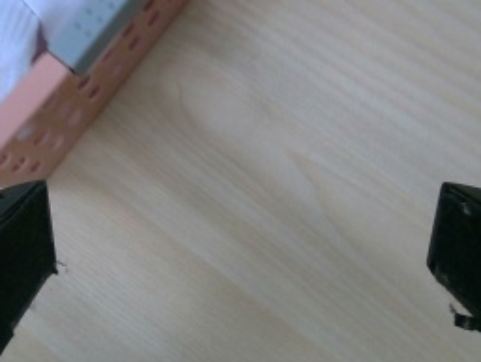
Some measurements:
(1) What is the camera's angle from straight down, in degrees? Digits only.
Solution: 6
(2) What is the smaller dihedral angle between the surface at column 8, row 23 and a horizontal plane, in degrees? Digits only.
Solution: 16
